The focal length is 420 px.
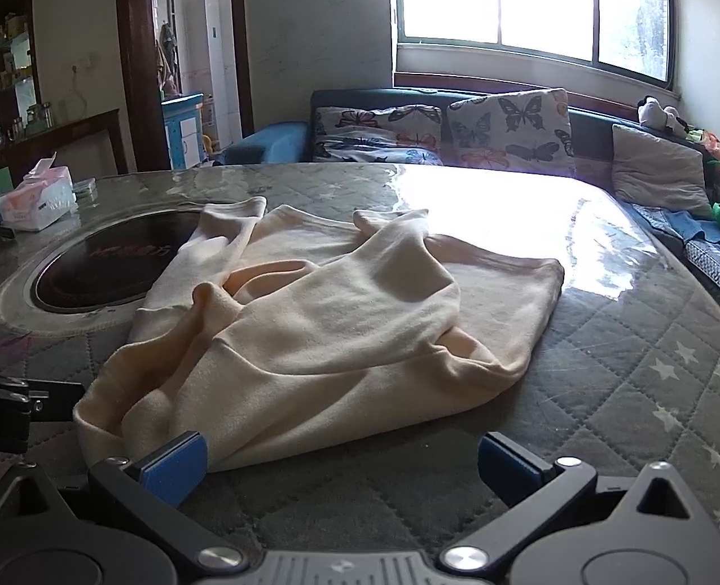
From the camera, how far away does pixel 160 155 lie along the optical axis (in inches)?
98.50

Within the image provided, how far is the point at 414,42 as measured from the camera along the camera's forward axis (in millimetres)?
2437

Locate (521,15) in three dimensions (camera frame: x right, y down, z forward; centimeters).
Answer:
(109.8, -190.7, 224.5)

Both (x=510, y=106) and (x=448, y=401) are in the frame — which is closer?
(x=448, y=401)

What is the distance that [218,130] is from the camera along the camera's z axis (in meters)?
4.140

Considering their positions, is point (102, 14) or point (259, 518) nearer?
point (259, 518)

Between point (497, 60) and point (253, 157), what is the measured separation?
6.116 feet

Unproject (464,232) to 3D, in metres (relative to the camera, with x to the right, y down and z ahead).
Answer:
(0.104, -0.061, 0.409)

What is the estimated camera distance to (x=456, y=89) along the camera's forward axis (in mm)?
2066

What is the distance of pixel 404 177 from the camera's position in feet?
1.917

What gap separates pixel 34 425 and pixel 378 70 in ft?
7.242

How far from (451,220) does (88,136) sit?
8.855ft

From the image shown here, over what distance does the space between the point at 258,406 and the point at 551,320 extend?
0.207m

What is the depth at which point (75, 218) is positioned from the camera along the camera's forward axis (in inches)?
20.76

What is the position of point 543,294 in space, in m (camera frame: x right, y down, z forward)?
(0.129, -0.001, 0.277)

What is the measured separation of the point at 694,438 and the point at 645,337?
0.098 m

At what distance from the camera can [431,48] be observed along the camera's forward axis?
93.57 inches

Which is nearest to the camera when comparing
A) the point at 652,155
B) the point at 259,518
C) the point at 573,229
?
the point at 259,518

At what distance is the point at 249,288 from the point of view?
26.5cm

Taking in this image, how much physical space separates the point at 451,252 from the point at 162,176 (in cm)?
56.7

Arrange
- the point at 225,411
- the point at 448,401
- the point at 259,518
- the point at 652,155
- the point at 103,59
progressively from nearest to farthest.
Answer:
the point at 259,518
the point at 225,411
the point at 448,401
the point at 652,155
the point at 103,59

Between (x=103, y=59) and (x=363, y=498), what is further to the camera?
(x=103, y=59)

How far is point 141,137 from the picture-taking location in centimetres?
232.9
